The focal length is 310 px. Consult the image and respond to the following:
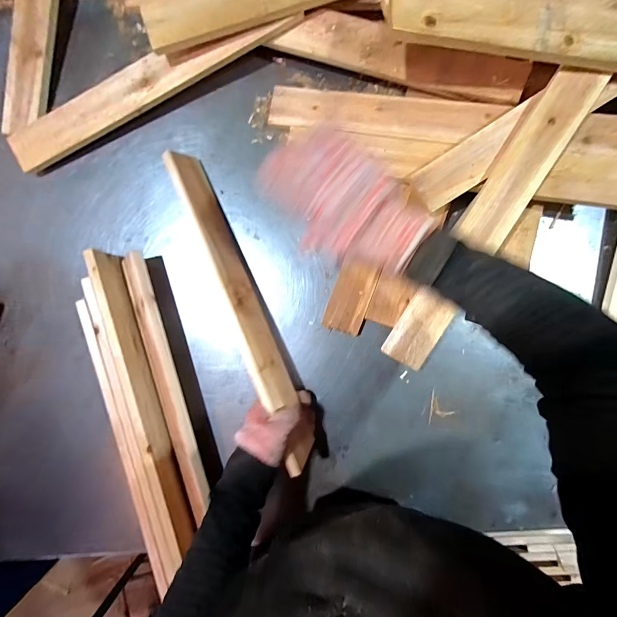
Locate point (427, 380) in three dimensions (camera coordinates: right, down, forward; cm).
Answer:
(18.5, 11.1, 48.7)

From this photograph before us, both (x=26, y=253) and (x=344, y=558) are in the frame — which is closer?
(x=344, y=558)

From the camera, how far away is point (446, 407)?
485 millimetres

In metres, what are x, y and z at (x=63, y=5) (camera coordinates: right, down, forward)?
(-0.389, -0.482, 0.499)

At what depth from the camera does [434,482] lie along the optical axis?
0.49 meters

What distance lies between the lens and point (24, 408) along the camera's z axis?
0.53 metres

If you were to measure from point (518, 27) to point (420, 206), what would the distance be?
21.8 centimetres

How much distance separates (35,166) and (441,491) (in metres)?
0.81

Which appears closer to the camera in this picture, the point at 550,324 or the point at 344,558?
the point at 344,558

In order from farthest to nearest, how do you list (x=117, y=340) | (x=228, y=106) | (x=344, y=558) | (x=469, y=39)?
(x=228, y=106)
(x=117, y=340)
(x=469, y=39)
(x=344, y=558)

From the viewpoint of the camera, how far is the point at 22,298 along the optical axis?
0.53 meters

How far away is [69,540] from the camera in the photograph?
57.8cm

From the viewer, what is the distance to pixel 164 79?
0.47 m

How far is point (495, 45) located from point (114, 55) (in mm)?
567

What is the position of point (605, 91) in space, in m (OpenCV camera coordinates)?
(0.381, -0.279, 0.402)

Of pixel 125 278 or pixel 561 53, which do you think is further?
pixel 125 278

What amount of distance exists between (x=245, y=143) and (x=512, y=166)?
38.9cm

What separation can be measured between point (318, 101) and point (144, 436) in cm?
56.7

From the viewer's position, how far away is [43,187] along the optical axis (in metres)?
0.53

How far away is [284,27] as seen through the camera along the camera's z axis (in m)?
0.46

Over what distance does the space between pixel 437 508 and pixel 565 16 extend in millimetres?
677

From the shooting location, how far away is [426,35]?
36.4 cm

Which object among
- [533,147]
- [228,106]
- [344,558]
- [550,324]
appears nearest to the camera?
[344,558]
